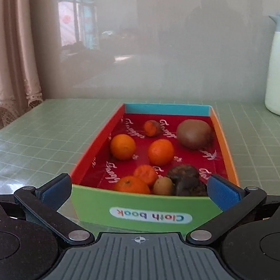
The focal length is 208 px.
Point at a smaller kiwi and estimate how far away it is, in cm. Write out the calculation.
Location: (163, 185)
Opposite edges: (153, 185), (173, 186)
Size in the image = sqrt((173 - 153)**2 + (186 - 185)**2) = 20 px
Physical size ~ 2.3 cm
Depth = focal length * physical size / size in the image = 208 * 2.3 / 20 = 23.9 cm
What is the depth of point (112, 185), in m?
0.262
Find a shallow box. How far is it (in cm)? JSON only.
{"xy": [154, 200], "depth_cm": 16.7}
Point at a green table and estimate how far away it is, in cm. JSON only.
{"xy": [29, 134], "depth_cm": 41.6}
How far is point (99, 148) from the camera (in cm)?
27.4
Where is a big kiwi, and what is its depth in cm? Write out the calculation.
Location: (194, 134)
Opposite edges: (195, 119), (195, 150)
Size in the image = 150 - 119 = 31 px
Physical size ~ 5.0 cm
Depth = focal length * physical size / size in the image = 208 * 5.0 / 31 = 33.5 cm
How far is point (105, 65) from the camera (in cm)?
61.7
